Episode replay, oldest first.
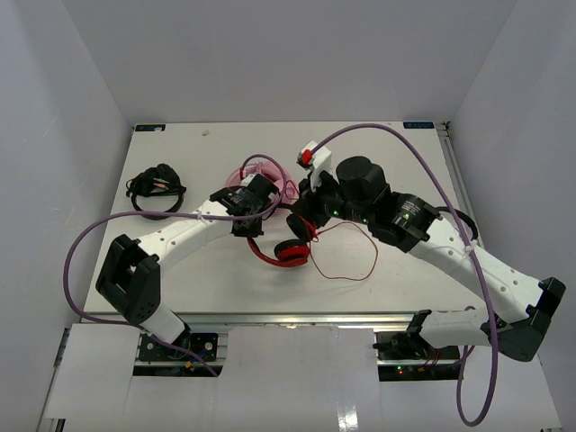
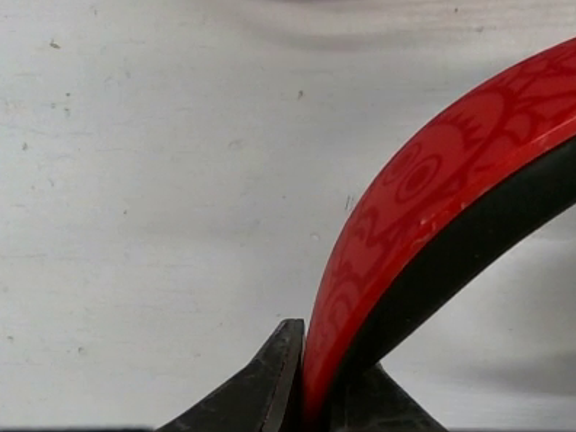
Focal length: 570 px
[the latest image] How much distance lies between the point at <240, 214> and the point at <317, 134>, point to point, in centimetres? Roughly 4.6 cm
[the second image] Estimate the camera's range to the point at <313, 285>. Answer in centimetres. Roughly 24.0 cm
